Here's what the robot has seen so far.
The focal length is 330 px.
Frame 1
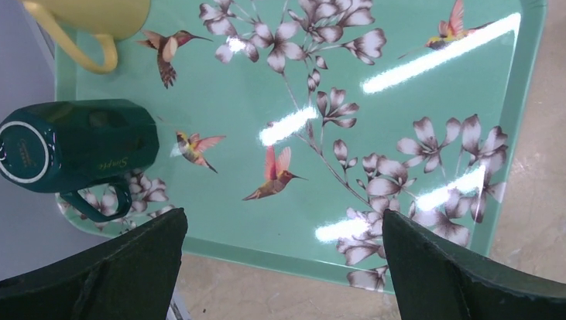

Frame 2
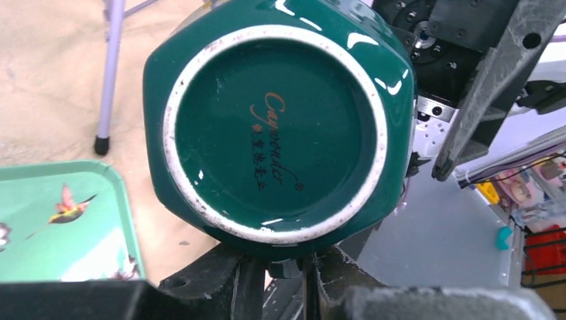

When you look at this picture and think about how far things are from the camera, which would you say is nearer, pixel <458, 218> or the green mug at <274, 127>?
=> Looking at pixel <458, 218> and the green mug at <274, 127>, the camera sits closer to the green mug at <274, 127>.
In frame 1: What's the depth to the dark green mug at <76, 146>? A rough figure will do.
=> The estimated depth of the dark green mug at <76, 146> from the camera is 26 centimetres.
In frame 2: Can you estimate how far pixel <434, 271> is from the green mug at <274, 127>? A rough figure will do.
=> The vector from the green mug at <274, 127> to pixel <434, 271> has a length of 77 centimetres.
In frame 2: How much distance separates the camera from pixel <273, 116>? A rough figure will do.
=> From where the picture was taken, pixel <273, 116> is about 8 centimetres away.
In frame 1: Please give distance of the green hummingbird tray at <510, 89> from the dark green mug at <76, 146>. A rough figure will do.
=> A straight line from the green hummingbird tray at <510, 89> to the dark green mug at <76, 146> would be 36 centimetres long.
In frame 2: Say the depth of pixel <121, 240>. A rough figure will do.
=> The camera sees pixel <121, 240> at a depth of 45 centimetres.
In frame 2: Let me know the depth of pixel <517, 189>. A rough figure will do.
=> The depth at pixel <517, 189> is 105 centimetres.
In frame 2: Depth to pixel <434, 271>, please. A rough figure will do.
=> Pixel <434, 271> has a depth from the camera of 72 centimetres.
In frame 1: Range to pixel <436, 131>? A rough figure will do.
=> The z-distance from the camera to pixel <436, 131> is 30 centimetres.
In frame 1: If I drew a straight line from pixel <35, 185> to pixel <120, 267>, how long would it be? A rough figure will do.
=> Taking depth into account, pixel <35, 185> and pixel <120, 267> are 22 centimetres apart.
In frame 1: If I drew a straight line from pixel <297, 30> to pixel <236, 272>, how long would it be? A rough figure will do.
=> The estimated distance from pixel <236, 272> to pixel <297, 30> is 26 centimetres.
